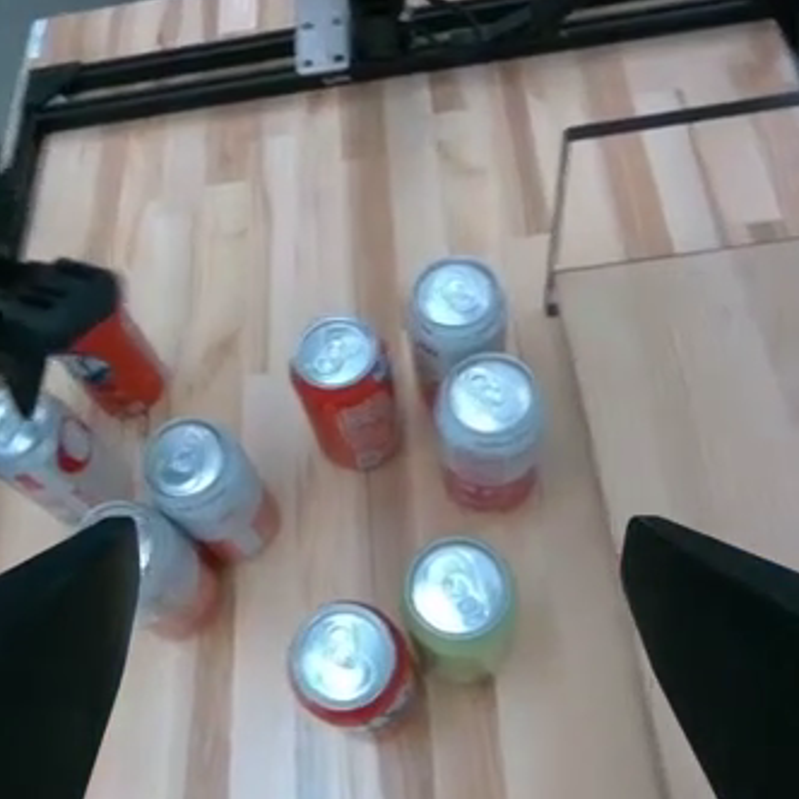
(1) How far forward of the tool tip is the silver Diet Coke can at (487, 398), along the tool axis?
Solution: 341 millimeters or so.
(2) Looking at the image, how far left or right of the fingertips is the silver Diet Coke can at (487, 398)?
Solution: 93 millimeters to the right, approximately.
(3) How far does the hand need to go straight ahead to be even with the silver-topped can at (460, 590)?
Solution: Looks like 253 millimeters.
(4) Give me the in-plane correction for aiming the gripper at the silver-topped can at (460, 590).
Solution: Translate 67 millimeters to the right and 167 millimeters down.
